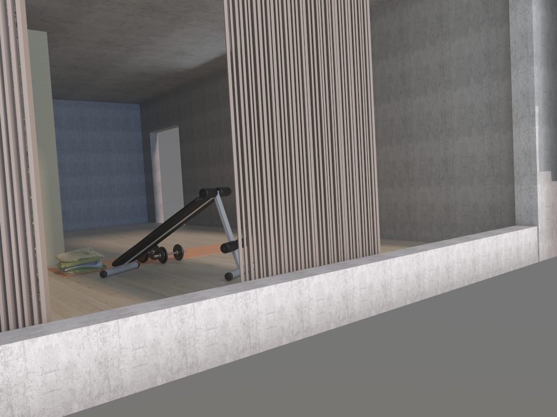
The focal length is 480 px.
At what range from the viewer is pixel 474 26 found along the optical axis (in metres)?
4.76

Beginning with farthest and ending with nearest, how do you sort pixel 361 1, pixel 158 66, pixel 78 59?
pixel 158 66, pixel 78 59, pixel 361 1

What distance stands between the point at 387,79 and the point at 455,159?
1307 mm

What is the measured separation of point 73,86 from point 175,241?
4217mm

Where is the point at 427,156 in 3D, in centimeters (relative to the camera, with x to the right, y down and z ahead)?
(164, -57, 529)

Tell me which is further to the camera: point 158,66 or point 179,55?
point 158,66

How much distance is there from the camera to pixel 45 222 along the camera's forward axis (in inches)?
204

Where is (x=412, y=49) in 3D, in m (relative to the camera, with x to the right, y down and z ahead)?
(1.48, -1.76, 5.34)

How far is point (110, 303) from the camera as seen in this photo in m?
3.29

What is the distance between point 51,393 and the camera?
174 centimetres

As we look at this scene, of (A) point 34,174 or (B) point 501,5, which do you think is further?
(B) point 501,5

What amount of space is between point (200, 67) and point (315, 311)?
21.1 ft

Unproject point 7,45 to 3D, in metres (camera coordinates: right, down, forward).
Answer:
(-1.04, -0.63, 1.86)

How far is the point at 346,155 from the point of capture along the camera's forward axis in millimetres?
2973

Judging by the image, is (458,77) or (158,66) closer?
(458,77)

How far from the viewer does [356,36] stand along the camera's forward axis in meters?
3.02

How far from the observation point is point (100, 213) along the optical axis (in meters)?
10.7

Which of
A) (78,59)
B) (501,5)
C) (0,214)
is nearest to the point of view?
(0,214)

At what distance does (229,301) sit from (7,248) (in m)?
0.93

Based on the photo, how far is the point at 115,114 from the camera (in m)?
10.9

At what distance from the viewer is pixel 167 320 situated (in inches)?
79.4

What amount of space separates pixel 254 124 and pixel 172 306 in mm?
1055

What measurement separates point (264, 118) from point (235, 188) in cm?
42
